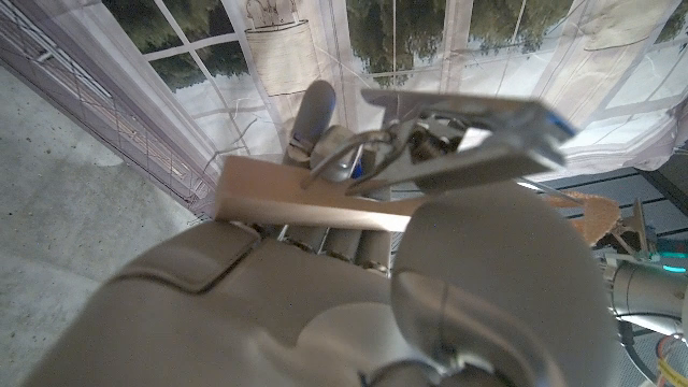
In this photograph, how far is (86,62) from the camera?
1.320 ft

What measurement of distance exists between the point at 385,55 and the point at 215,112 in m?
0.370

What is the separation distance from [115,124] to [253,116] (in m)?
0.271

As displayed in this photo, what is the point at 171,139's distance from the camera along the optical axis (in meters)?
0.551

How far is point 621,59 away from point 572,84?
0.234ft

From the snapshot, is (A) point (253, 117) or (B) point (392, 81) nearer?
(B) point (392, 81)

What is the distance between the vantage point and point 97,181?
1.974 ft

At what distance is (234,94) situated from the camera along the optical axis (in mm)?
484

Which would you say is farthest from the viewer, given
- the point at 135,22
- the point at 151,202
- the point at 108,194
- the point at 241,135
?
the point at 151,202

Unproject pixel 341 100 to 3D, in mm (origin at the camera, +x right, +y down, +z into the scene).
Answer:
(-14, -188, 480)

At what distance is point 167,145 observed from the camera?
0.559 metres

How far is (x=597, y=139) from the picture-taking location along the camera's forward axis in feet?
1.992

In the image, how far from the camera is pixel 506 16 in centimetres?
37.3

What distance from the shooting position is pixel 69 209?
531mm

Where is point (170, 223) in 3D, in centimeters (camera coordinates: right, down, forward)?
(-62.1, 6.8, 83.4)

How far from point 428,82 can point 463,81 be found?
64mm
